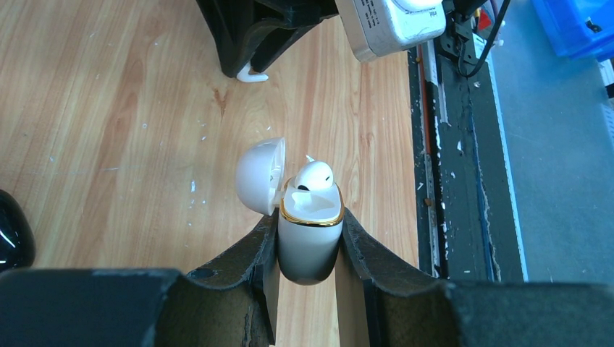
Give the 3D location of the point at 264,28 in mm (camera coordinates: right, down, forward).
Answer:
(-28, -86, 180)

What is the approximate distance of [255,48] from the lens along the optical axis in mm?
211

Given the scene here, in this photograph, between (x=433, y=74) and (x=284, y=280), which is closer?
(x=284, y=280)

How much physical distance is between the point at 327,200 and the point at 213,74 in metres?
0.187

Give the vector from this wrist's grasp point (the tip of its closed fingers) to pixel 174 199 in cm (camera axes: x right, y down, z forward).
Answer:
(-9.3, -0.1, 6.5)

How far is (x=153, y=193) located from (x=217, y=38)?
119mm

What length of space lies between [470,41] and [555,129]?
0.691 feet

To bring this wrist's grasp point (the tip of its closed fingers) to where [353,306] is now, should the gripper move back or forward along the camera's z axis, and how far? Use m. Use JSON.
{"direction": "back", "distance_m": 0.067}

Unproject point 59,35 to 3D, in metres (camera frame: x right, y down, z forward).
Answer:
(-0.171, -0.096, 0.210)

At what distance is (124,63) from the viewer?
0.224m

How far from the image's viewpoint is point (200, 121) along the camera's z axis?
238 mm

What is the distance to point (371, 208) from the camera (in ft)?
0.947

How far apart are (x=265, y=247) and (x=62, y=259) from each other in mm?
157

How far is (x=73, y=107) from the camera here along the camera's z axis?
0.662ft

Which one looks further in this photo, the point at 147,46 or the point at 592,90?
the point at 592,90

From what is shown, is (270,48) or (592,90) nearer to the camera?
(270,48)

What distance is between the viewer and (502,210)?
372 millimetres

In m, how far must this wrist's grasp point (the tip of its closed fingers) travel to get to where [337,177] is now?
0.135

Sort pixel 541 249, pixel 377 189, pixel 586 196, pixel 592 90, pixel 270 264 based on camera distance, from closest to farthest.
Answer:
pixel 270 264
pixel 377 189
pixel 541 249
pixel 586 196
pixel 592 90

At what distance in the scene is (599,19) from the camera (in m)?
0.659

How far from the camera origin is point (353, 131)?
0.305 m

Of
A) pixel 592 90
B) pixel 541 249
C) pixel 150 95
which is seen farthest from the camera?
pixel 592 90

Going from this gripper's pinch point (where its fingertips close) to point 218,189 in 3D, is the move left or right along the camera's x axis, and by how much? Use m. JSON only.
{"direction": "left", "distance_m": 0.068}

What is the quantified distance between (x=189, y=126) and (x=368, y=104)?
17.9cm

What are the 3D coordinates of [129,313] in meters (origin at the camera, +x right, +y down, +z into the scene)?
(-0.019, 0.014, 0.032)

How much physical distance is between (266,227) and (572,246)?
1.601 ft

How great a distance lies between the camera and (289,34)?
0.737ft
